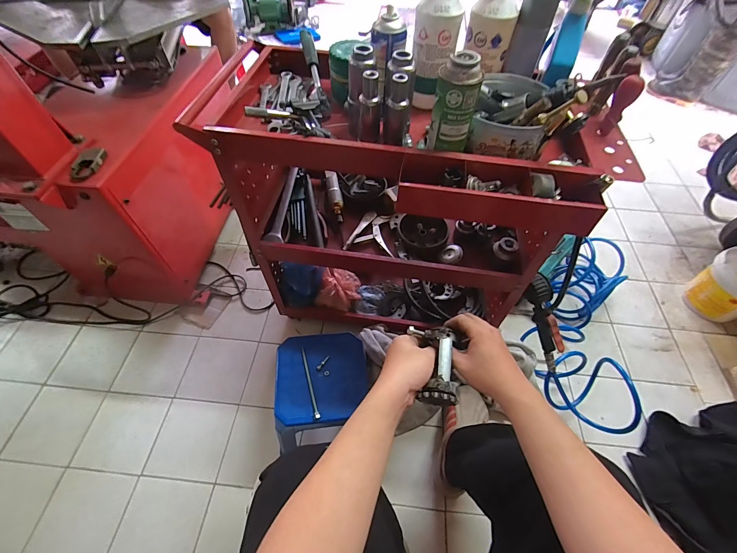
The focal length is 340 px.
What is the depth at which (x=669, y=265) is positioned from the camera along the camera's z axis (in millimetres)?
1376

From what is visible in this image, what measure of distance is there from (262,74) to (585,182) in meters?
0.719

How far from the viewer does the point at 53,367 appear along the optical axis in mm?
1073

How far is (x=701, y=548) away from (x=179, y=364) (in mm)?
1491

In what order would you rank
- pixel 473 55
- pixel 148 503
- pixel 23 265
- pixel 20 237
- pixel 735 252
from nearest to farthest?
1. pixel 473 55
2. pixel 148 503
3. pixel 20 237
4. pixel 735 252
5. pixel 23 265

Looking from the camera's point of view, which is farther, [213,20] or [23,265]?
[213,20]

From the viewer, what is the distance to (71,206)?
833 millimetres

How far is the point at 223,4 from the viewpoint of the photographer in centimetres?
101.2

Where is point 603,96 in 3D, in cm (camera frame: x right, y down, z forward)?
(43.2, -33.0, 61.9)

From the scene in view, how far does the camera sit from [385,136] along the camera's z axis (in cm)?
60.6

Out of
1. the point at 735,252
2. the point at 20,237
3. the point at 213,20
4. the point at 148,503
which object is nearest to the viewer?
the point at 148,503

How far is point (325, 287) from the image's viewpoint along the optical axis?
1049 millimetres

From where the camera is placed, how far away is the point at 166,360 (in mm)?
1085

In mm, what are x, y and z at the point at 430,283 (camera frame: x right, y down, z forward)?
(208, 24, 1118)

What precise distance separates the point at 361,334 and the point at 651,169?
2.085 meters

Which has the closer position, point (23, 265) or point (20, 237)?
point (20, 237)

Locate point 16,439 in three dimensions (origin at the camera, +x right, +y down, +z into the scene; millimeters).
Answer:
(-1000, 462, 957)

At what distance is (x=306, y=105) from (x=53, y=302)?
4.036 ft

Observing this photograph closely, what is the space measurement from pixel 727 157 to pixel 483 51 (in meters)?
1.120

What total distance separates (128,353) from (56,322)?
1.025 feet

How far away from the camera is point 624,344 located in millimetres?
1180

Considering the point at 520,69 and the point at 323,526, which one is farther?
the point at 520,69

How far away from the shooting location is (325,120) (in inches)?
27.64
